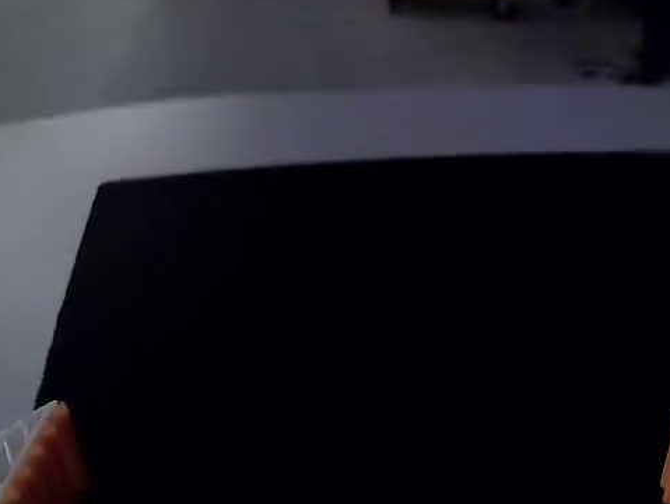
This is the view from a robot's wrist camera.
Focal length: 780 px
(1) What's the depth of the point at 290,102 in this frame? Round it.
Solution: 102 cm.
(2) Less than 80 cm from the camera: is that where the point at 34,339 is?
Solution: Yep.
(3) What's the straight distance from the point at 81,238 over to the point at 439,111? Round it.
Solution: 49 cm.
